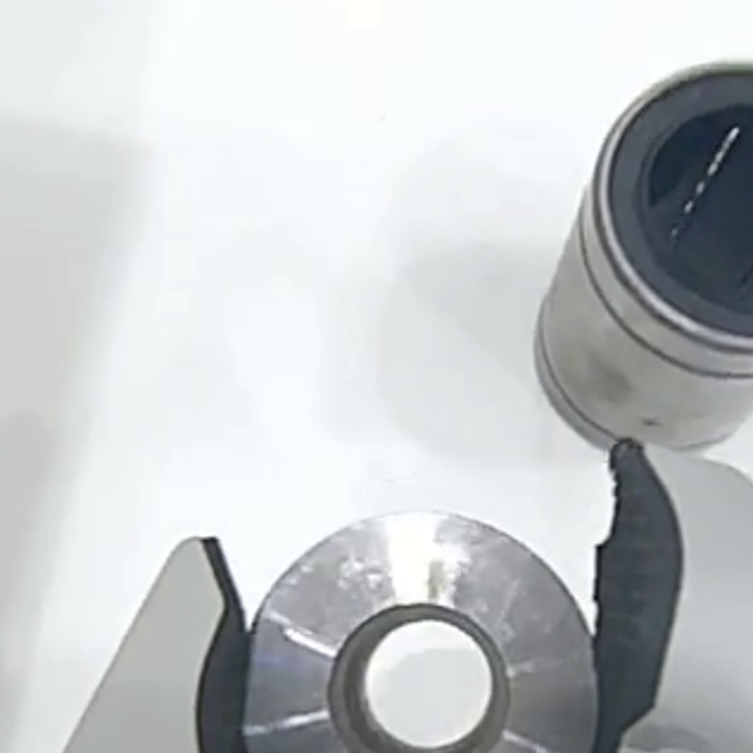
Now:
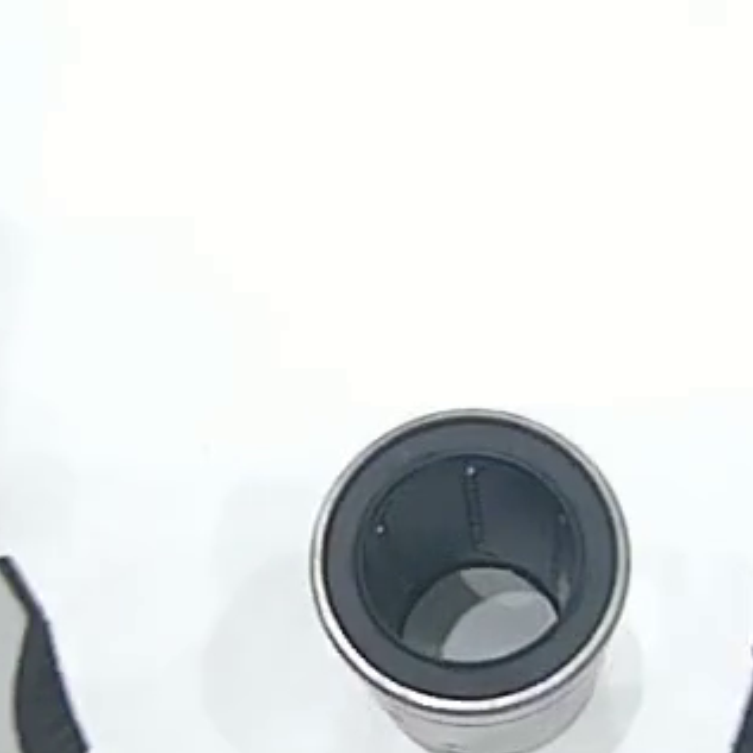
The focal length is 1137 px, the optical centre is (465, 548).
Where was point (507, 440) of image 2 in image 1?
out of view
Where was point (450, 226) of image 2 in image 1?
out of view
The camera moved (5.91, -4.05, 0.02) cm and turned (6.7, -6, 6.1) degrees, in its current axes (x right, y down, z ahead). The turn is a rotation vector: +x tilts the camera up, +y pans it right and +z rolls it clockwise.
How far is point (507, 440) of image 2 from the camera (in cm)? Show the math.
Match in image 1: out of view, so can't triangulate
Depth by eye ≈ 18.5 cm
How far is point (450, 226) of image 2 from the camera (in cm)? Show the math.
Match in image 1: out of view, so can't triangulate
Depth by eye ≈ 27.5 cm
